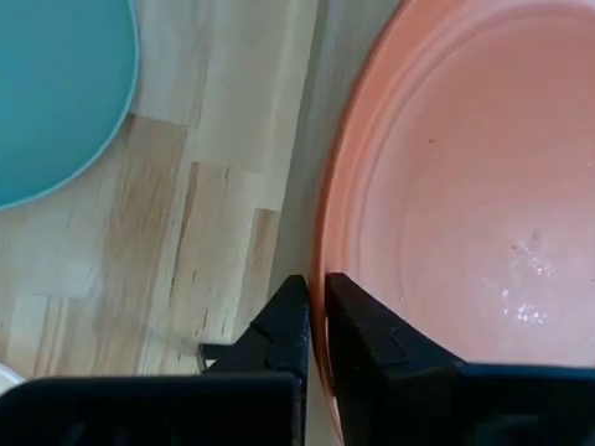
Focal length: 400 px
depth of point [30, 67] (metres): 0.224
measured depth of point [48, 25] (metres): 0.226
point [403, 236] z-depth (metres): 0.122
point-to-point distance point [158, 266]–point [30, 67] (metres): 0.139
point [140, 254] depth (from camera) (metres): 0.253
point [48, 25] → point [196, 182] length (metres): 0.124
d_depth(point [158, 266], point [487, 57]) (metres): 0.133
